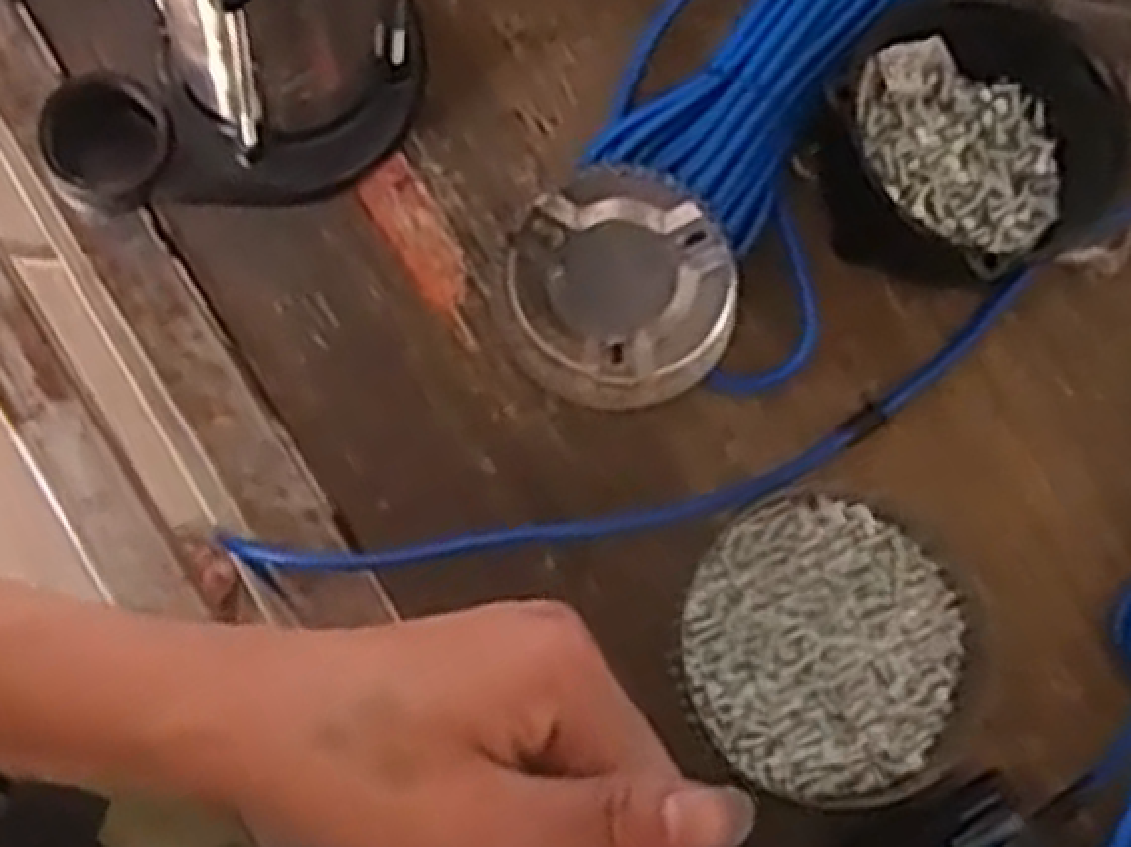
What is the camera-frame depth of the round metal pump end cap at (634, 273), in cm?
63.6
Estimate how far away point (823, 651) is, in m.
0.606
